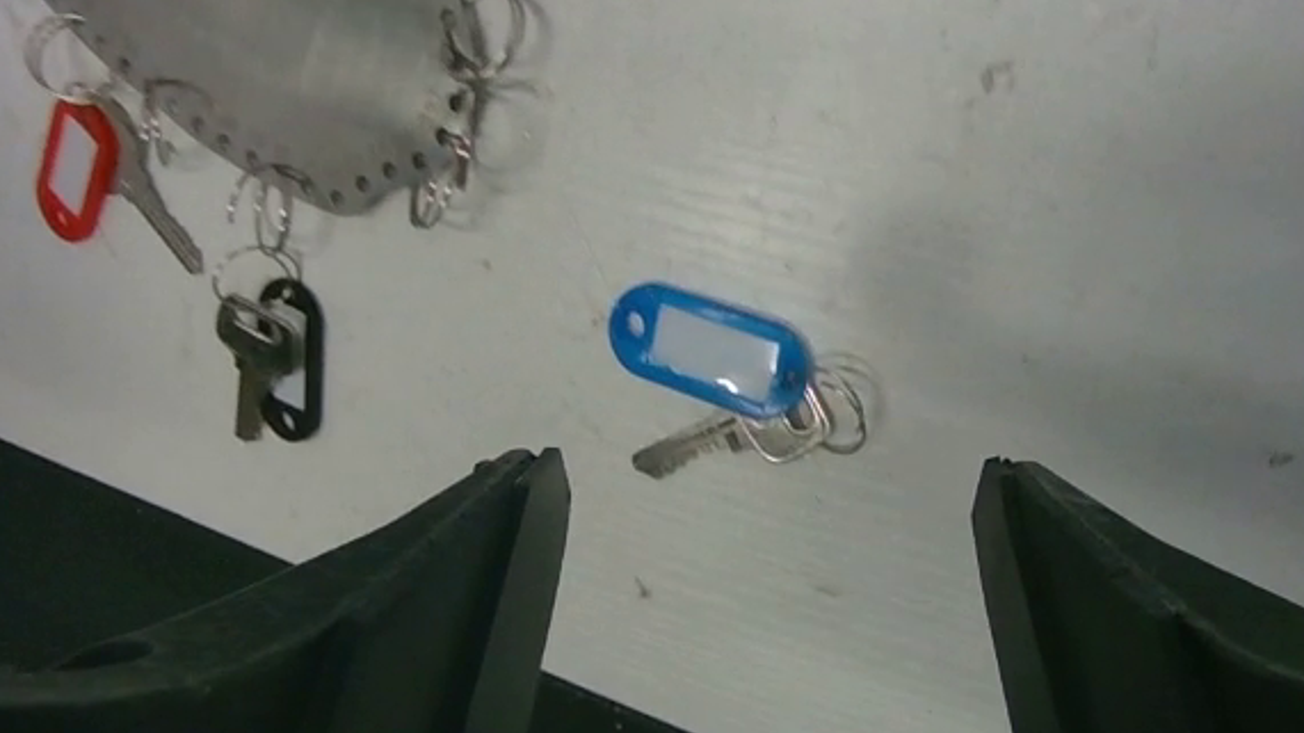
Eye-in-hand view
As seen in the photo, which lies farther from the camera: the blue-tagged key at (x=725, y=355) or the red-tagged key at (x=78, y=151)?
The red-tagged key.
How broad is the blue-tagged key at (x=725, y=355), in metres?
0.023 m.
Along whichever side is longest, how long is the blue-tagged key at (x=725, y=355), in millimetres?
48 mm.
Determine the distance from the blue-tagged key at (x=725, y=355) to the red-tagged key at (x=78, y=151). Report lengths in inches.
8.1 in.
